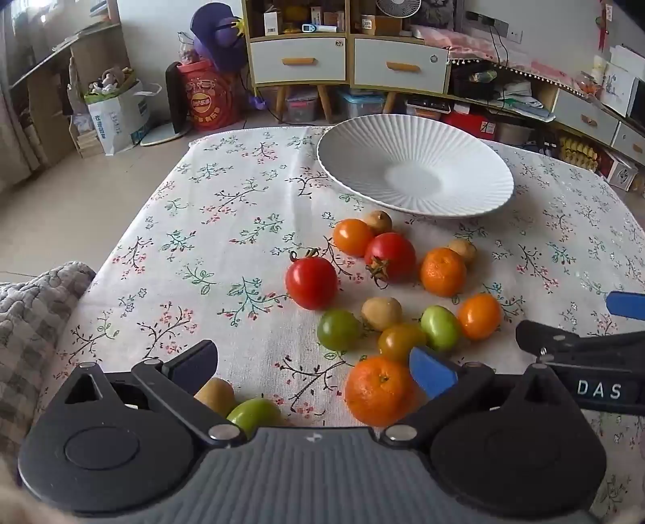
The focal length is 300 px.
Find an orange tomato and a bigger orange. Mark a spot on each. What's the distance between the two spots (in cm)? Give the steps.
Orange tomato: at (352, 235), depth ~ 23.3 cm
Bigger orange: at (379, 386), depth ~ 14.6 cm
Gap across the image ~ 8.9 cm
Depth gap = 23.3 - 14.6 = 8.7 cm
Straight-line distance = sqrt(gap across the image**2 + depth gap**2) = sqrt(8.9**2 + 8.7**2) = 12.4 cm
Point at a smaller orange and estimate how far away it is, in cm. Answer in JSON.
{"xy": [480, 312], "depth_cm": 17.7}
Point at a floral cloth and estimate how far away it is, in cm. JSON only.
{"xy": [198, 268], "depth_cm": 24.9}
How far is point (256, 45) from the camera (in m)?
0.859
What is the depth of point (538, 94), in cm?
85.1
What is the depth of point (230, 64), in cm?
97.8
